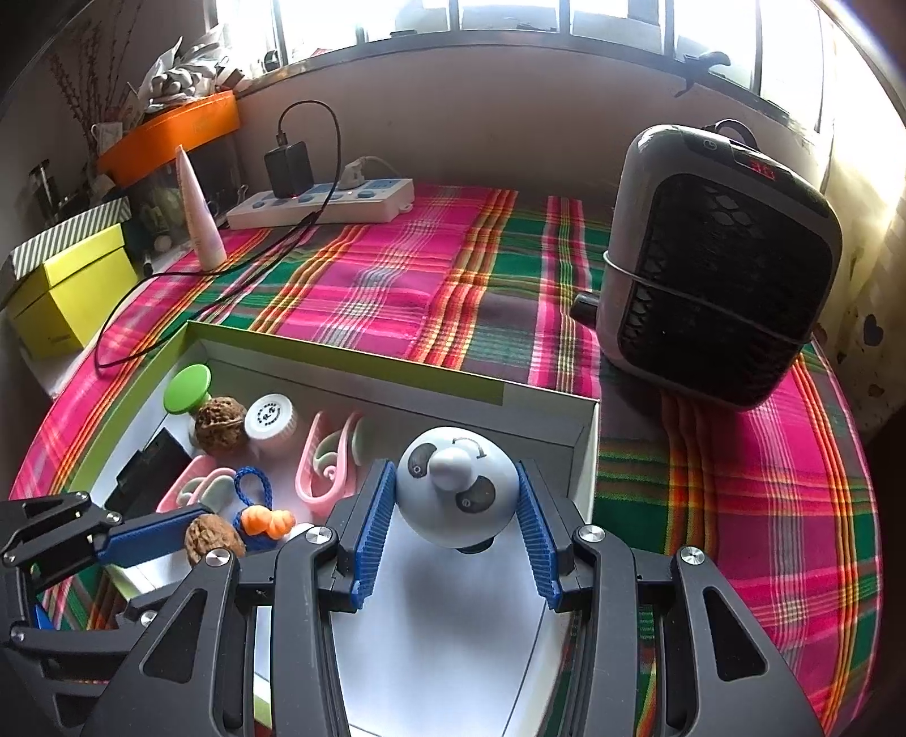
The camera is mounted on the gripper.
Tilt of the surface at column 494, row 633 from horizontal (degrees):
1
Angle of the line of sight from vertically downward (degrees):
43
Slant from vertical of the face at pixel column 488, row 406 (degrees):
2
